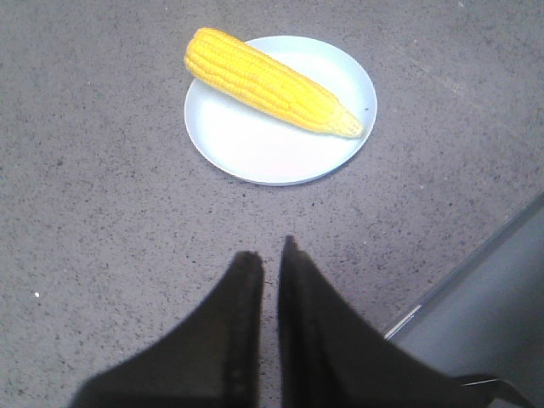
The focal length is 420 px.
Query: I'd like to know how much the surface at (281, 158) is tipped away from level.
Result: 3°.
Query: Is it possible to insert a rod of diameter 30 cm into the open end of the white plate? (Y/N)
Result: N.
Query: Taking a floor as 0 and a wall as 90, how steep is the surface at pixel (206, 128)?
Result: 24°.
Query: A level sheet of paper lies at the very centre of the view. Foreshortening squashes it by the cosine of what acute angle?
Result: 29°.
